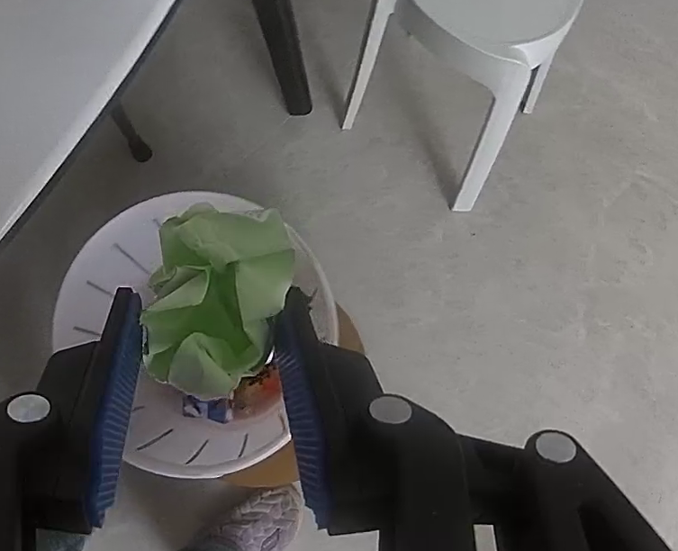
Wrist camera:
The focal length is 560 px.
[request] Is point (118, 159) located more distant from the camera compared to point (85, 438)? Answer yes or no.
[reply] Yes.
[request] Is point (565, 156) located more distant from the camera compared to point (232, 275)? Answer yes or no.
[reply] Yes.
[request] How much distance separates the camera from point (467, 224)?
[reply] Roughly 103.6 centimetres.
[request] How long would a straight line from point (467, 224) to point (565, 156) be?
[reply] Roughly 27.2 centimetres.
[request] Need depth of point (627, 35) from the camera.
[reply] Roughly 114.6 centimetres.
[request] Can you measure point (118, 159) to point (99, 153)?
[reply] Roughly 4.6 centimetres.
[request] Can you estimate how far point (627, 35) is from point (232, 275)?
[reply] Roughly 139.2 centimetres.
[request] Estimate how far from the lens point (99, 153) is.
[reply] Roughly 104.0 centimetres.
